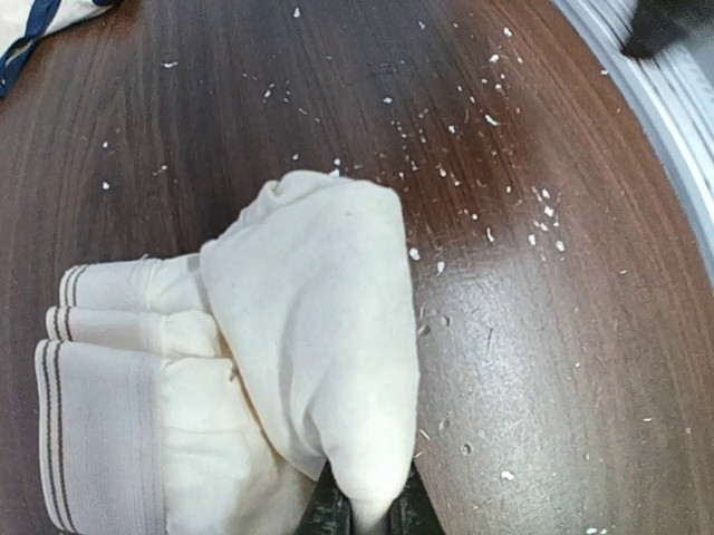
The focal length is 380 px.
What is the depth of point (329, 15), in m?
0.158
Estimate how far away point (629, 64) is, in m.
0.185
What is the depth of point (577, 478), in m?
0.111
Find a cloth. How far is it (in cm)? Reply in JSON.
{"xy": [308, 281], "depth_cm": 8.1}
